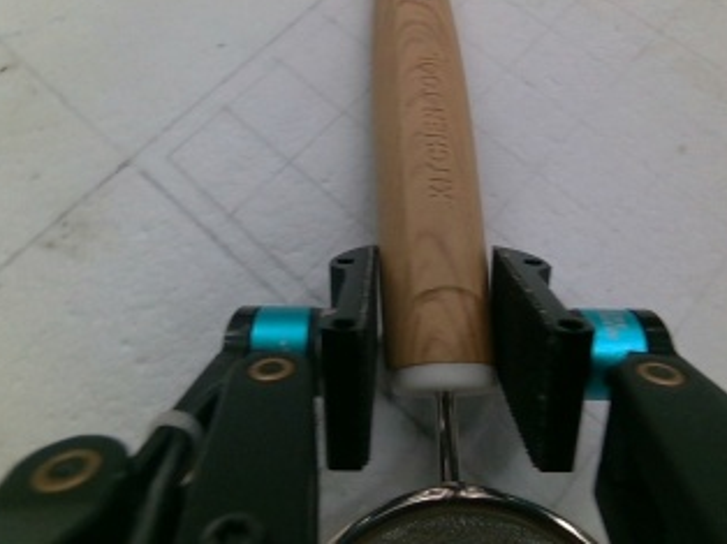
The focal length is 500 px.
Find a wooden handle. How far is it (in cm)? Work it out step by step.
Pixel: (429, 163)
Edges: (379, 193), (478, 185)
Size in the image = √((478 − 379)² + (193 − 185)²) = 99 px
Actual size ≈ 1.9 cm
Depth = focal length × actual size / size in the image = 500 × 1.9 / 99 = 9.6 cm
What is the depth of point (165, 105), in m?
0.13
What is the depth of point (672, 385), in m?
0.07
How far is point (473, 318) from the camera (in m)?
0.09
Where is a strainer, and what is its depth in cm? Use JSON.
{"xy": [464, 512], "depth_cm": 7.6}
